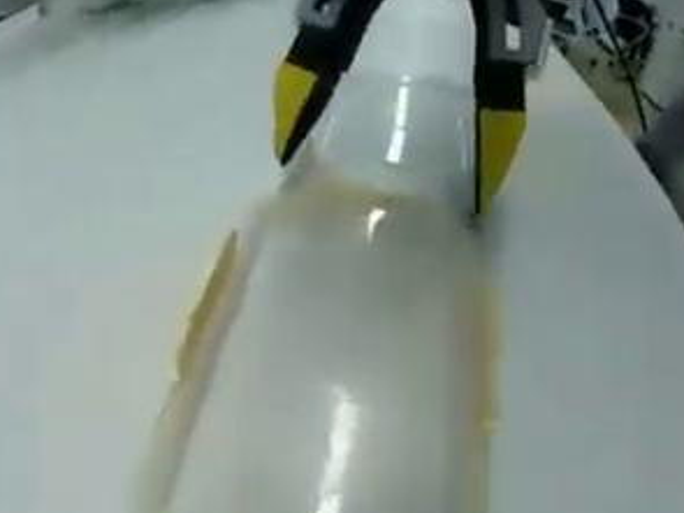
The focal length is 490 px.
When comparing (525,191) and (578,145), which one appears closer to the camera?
(525,191)

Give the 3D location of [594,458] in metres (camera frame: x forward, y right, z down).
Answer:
(0.156, 0.097, 0.071)

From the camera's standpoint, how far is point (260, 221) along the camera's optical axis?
242 mm

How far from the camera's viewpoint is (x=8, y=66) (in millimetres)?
532

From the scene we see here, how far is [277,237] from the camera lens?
0.23 m

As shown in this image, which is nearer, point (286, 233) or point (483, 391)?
point (483, 391)

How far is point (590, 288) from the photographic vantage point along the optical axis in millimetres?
226

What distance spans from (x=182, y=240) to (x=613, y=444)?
0.699 feet

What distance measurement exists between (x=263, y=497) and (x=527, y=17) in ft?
0.72

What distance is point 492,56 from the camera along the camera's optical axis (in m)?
0.20

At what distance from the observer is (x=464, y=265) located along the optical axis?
0.23m

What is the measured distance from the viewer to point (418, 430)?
16.0 cm

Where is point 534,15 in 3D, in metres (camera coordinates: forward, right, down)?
(0.189, 0.083, -0.113)

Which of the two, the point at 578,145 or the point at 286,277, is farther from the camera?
the point at 578,145

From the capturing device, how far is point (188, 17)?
1.975 ft

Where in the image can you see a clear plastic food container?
(332, 398)

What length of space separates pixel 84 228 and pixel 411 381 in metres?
0.19

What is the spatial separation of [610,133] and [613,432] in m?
0.33
